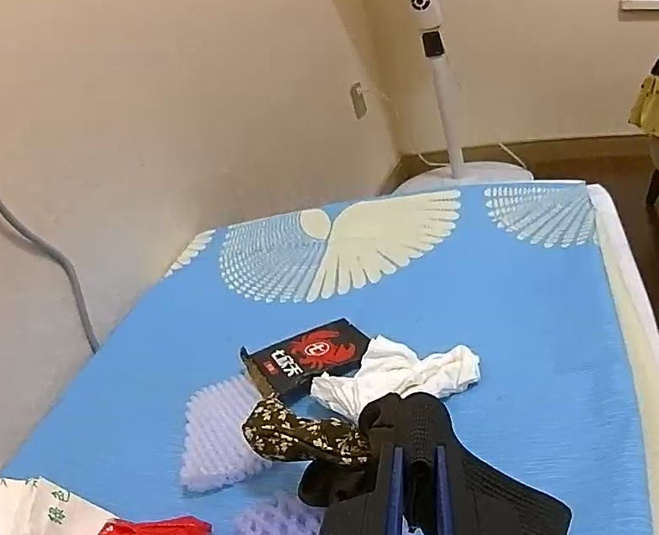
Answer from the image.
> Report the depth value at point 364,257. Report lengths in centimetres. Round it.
47 centimetres
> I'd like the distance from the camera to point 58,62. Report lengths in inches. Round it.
17 inches
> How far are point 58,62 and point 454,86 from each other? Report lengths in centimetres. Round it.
123 centimetres
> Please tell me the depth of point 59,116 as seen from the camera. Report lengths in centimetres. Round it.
45 centimetres
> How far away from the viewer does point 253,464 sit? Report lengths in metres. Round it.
0.28 metres
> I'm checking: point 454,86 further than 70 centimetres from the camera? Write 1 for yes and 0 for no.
1
